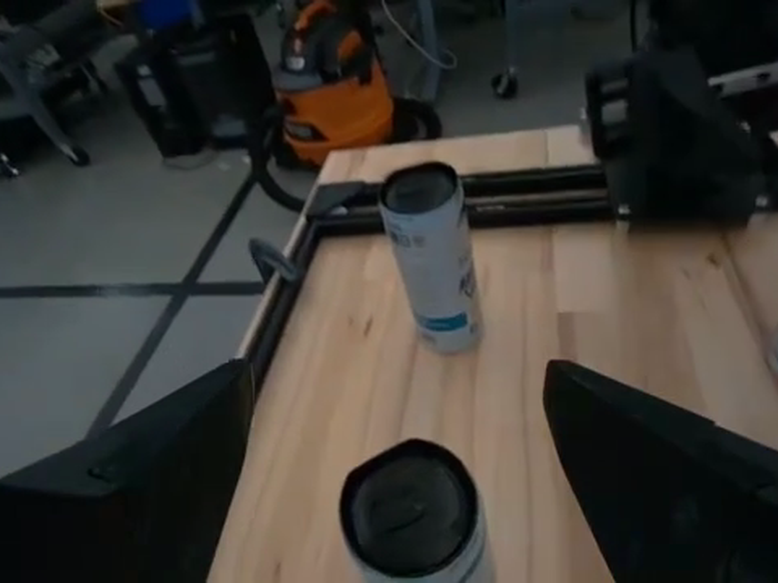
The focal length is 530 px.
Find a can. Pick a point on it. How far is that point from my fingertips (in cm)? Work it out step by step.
Where the fingertips would meet: pixel (410, 388), depth ≈ 11.0 cm
Can: pixel (406, 519), depth ≈ 19.7 cm
Ahead = object depth − fingertip depth = 19.7 − 11.0 = 8.7 cm
Right of the fingertips ≈ 0.7 cm
Down from the fingertips ≈ 6.5 cm
Straight-line distance = √(ahead² + right² + down²) = √(8.7² + 0.7² + 6.5²) = 10.9 cm
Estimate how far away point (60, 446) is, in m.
1.62
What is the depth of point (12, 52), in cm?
290.0
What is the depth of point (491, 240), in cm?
53.0
